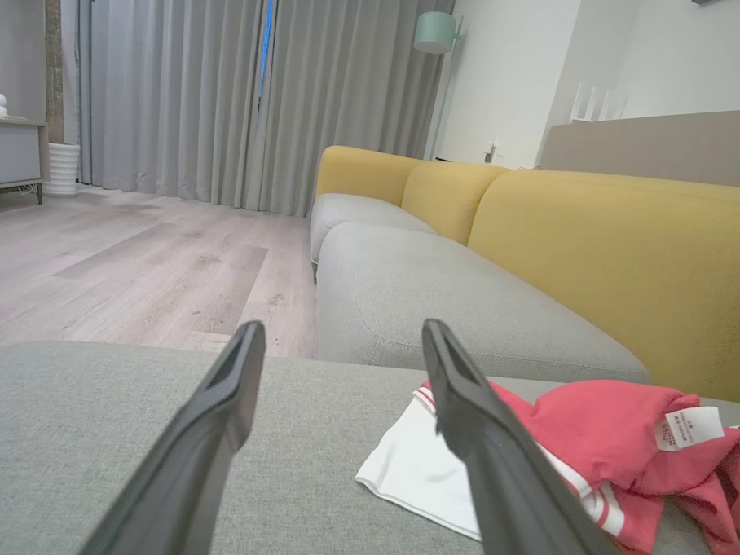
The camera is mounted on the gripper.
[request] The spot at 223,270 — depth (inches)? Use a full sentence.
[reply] Looking through the camera, the spot at 223,270 is about 71.9 in away.
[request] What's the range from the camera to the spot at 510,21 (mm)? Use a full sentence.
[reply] The spot at 510,21 sits 2388 mm from the camera.
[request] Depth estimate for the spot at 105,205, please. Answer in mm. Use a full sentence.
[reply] The spot at 105,205 lies at roughly 2672 mm from the camera.
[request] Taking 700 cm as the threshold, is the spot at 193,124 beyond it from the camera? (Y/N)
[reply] N
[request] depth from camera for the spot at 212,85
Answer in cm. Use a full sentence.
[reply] The range from the camera to the spot at 212,85 is 329.9 cm.
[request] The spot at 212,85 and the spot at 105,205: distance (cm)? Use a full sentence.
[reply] A string stretched from the spot at 212,85 to the spot at 105,205 would measure 137.5 cm.
